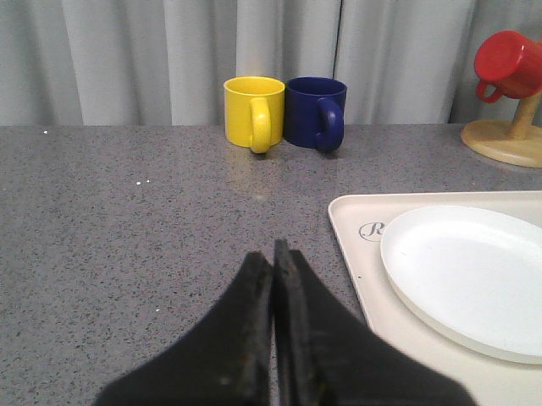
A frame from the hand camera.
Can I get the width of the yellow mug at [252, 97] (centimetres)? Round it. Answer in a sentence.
Measured across, the yellow mug at [252, 97] comes to 8 cm.
